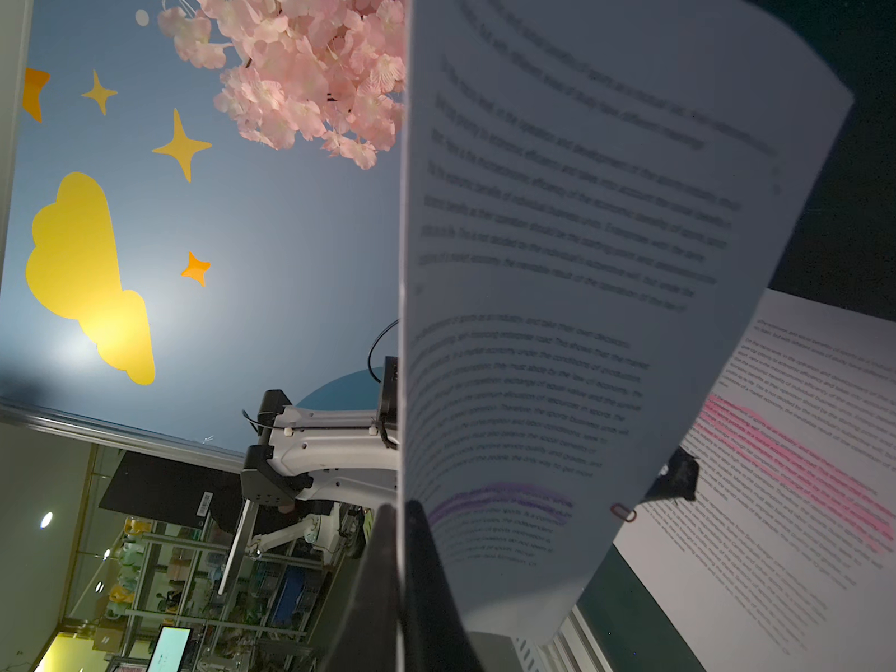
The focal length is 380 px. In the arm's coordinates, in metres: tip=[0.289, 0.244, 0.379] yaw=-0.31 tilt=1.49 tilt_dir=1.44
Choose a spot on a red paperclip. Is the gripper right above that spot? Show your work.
Red paperclip: pixel (622, 512)
Where the gripper would land: right of the image
Offset right in the image ≈ -0.003 m
Offset up in the image ≈ 0.025 m
Image right, in the arm's axes = (cos(yaw), sin(yaw)) = (cos(-0.31), sin(-0.31)) = (0.952, -0.305)
Image up, in the arm's axes = (-sin(yaw), cos(yaw)) = (0.305, 0.952)
Move = offset right × image right + offset up × image up = -0.003 × (0.952, -0.305) + 0.025 × (0.305, 0.952) = (0.005, 0.025) m
Target = tip + move = (0.289, 0.244) + (0.005, 0.025) = (0.294, 0.269) m
Distance to move = √(0.005² + 0.025²) = 0.025 m
Lined up (within 0.02 m)? 0.025 ≥ 0.02, so no
